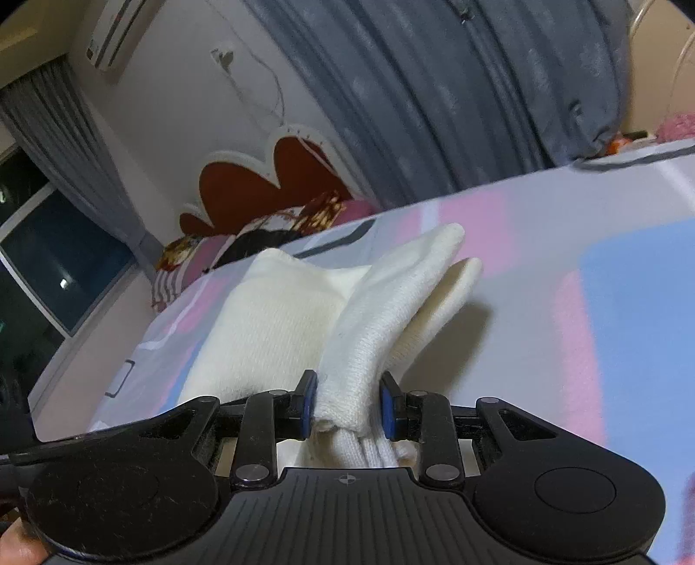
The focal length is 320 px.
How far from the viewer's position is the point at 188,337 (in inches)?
22.01

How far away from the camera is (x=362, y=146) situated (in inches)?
46.94

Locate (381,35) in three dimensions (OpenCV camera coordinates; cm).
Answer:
(12.7, -92.2, 84.0)

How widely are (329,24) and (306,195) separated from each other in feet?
2.681

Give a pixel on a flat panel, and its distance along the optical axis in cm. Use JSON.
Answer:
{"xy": [278, 312], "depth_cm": 18.6}

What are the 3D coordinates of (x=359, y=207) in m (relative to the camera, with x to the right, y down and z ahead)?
(0.064, -0.406, 1.363)

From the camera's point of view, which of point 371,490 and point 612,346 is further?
point 612,346

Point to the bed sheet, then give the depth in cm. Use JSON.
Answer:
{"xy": [608, 304], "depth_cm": 17.8}

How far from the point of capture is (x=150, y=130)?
1.553 metres

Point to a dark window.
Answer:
(52,261)

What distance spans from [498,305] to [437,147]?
104.8 cm

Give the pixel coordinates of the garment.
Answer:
[382, 304]

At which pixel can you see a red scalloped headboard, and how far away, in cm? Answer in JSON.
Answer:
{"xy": [268, 186], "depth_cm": 153.7}

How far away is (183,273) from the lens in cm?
145.6

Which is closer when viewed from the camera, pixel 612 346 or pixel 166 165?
pixel 612 346

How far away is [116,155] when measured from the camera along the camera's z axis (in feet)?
5.503

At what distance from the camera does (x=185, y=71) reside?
1.215m

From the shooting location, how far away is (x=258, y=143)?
4.640 feet

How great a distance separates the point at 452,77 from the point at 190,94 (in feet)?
4.272

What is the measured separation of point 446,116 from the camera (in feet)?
3.255

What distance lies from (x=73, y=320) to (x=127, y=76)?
1.533 meters

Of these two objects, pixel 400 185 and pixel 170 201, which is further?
pixel 170 201
